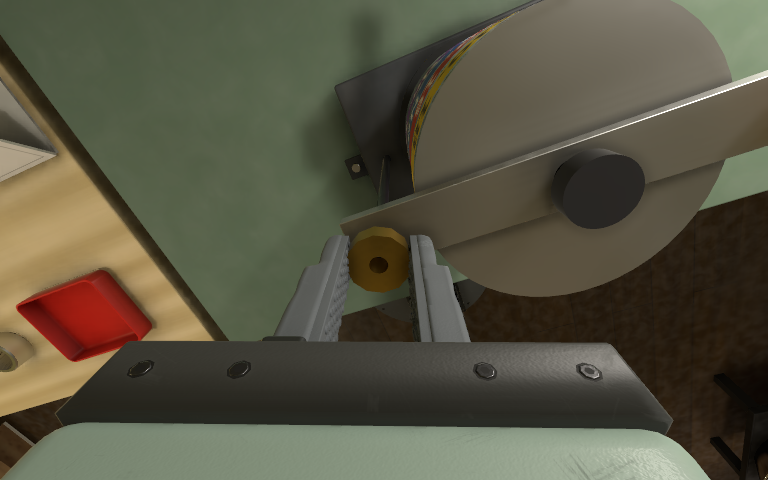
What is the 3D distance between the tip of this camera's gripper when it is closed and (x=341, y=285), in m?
0.038

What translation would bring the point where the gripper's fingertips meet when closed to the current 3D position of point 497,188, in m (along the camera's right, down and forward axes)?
(0.058, -0.032, 0.002)

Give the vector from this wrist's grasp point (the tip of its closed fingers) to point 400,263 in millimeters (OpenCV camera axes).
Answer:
(10, 4, -12)

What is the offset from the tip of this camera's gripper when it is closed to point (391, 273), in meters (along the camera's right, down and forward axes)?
(0.006, 0.009, -0.010)

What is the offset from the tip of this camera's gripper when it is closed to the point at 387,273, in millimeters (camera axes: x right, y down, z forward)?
(4, 9, -10)

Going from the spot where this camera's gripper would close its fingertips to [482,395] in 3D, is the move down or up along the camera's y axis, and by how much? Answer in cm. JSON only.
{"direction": "down", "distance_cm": 2.3}

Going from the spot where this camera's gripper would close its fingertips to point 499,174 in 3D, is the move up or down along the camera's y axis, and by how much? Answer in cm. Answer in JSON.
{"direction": "up", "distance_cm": 3.8}

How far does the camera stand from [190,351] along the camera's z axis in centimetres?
7.4

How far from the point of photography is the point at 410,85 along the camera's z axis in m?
0.320

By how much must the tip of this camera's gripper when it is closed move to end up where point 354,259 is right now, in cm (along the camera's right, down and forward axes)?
(-1.1, 0.2, -1.3)

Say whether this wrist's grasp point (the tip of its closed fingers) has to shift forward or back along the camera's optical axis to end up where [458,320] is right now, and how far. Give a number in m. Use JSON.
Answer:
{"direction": "back", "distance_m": 0.062}

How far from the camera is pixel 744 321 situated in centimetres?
136.0

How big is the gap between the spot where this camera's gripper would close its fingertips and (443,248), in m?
0.044

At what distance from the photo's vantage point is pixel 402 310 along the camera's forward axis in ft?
3.566

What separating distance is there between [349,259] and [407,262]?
0.086 feet

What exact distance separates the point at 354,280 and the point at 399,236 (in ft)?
0.096

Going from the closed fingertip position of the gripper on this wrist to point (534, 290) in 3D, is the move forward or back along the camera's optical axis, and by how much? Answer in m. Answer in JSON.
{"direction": "forward", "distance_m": 0.037}

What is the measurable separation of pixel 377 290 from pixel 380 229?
0.029 meters

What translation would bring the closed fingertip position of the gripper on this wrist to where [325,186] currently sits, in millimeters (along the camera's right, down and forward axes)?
(-66, -69, 229)

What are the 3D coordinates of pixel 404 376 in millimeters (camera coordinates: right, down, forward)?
(4, 27, 67)
